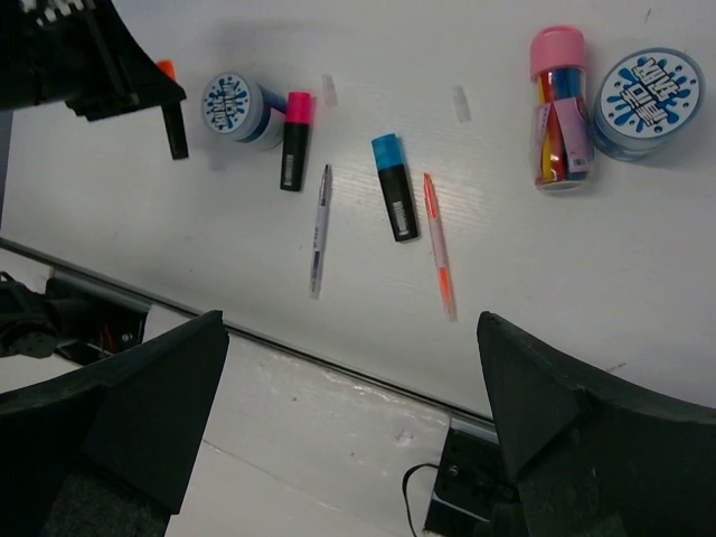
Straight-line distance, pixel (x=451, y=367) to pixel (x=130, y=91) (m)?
0.396 meters
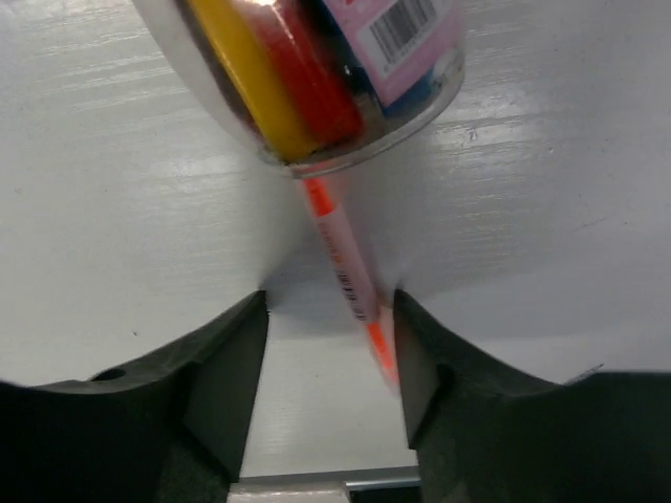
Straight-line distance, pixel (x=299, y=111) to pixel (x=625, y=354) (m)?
0.173 meters
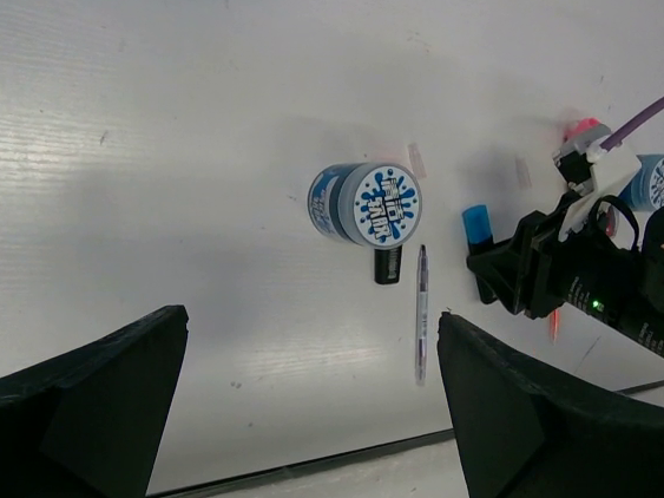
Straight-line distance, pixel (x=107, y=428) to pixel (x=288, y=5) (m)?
0.345 meters
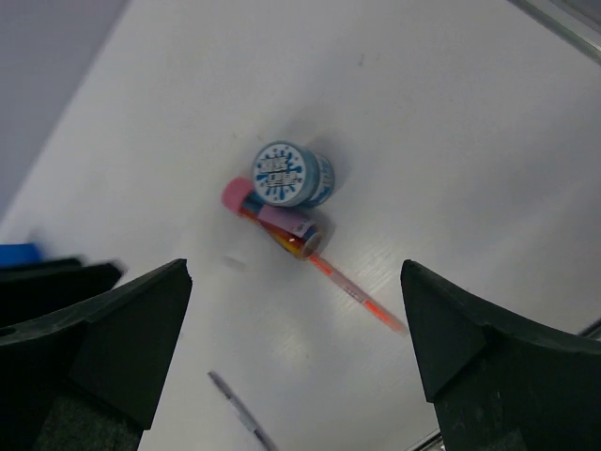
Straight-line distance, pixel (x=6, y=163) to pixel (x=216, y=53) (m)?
0.440 meters
